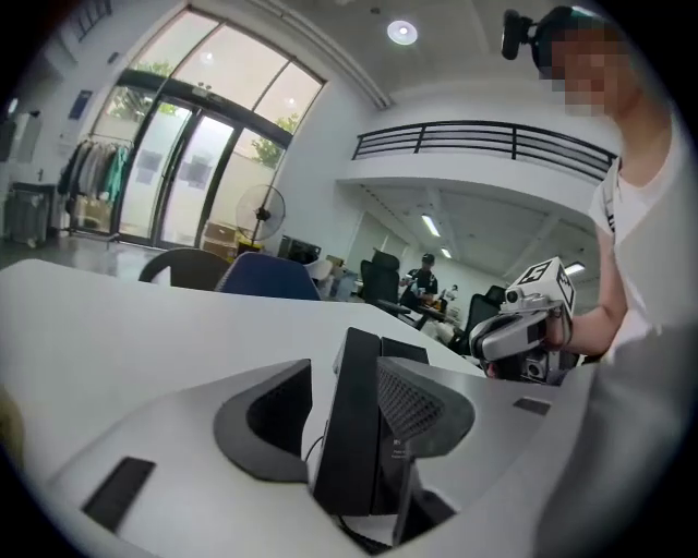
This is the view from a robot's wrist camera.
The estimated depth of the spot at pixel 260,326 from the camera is 1.0 feet.
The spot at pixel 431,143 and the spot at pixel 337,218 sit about 8.3 feet from each other.
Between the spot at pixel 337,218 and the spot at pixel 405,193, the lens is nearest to the spot at pixel 405,193.
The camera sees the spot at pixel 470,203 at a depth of 7.8 feet.
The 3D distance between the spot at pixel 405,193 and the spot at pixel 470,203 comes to 4.5 feet.
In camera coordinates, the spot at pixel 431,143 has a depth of 7.1 feet.
